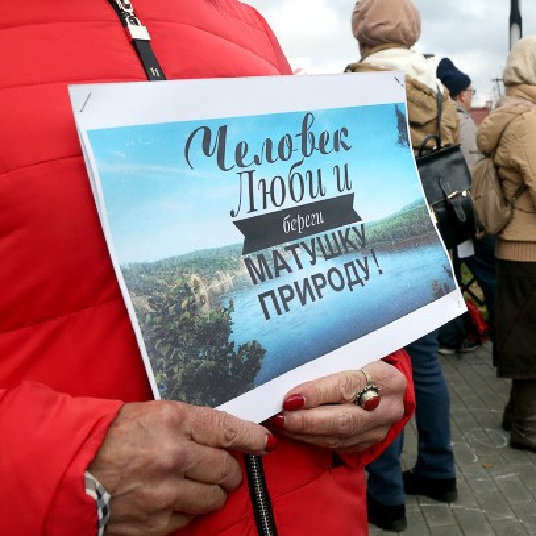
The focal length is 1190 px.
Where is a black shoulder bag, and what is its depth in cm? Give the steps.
Position in the image: (447, 187)
Endpoints: (437, 91), (460, 242)
Apparent span = √((460 − 437)² + (242 − 91)²) = 153 px
Actual span ≈ 47.7 cm
Depth = focal length × actual span ÷ apparent span = 1190 × 47.7 ÷ 153 = 371.0 cm
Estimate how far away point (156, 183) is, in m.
2.395
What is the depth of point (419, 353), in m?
4.207
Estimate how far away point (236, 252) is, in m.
2.436
